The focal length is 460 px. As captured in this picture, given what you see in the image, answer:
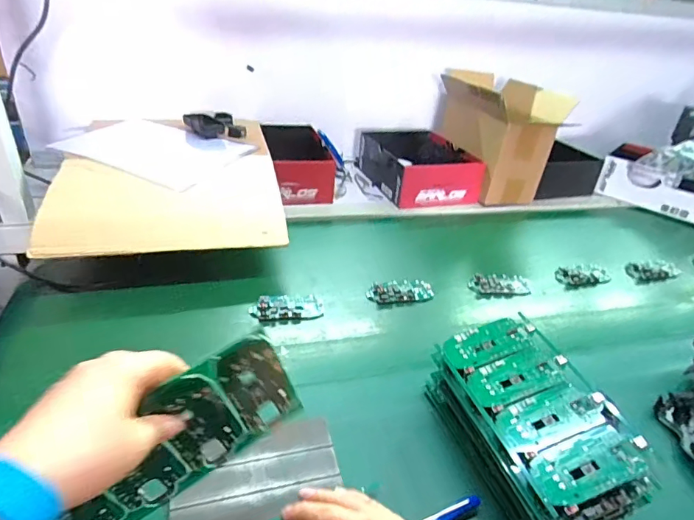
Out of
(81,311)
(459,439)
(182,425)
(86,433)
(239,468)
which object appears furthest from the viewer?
(81,311)

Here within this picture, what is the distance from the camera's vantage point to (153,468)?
33.2 cm

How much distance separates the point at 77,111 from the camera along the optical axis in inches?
36.88

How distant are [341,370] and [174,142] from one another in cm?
57.8

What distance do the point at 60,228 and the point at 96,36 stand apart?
47.3cm

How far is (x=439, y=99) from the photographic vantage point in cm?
109.6

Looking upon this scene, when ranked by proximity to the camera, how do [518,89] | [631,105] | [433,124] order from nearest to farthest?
1. [518,89]
2. [433,124]
3. [631,105]

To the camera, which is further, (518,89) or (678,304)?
(518,89)

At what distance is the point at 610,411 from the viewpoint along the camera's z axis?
0.419m

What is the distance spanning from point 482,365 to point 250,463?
244 millimetres

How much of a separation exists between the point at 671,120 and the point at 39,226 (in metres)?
1.414

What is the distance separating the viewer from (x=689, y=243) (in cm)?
103.6

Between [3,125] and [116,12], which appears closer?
[3,125]

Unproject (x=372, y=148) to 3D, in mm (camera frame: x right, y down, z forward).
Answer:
(57, -250, 1036)

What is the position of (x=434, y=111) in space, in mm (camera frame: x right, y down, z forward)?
(210, -357, 1114)

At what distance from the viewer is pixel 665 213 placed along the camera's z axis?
102.6 cm

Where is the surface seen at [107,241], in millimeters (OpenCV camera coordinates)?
(-331, -26, 642)

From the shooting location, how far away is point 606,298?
77.4 centimetres

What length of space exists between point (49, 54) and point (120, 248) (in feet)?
1.653

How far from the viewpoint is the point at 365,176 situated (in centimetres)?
104.6

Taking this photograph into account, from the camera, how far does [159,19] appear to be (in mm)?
903

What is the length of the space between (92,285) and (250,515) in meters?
0.431

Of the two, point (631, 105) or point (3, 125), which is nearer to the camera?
point (3, 125)
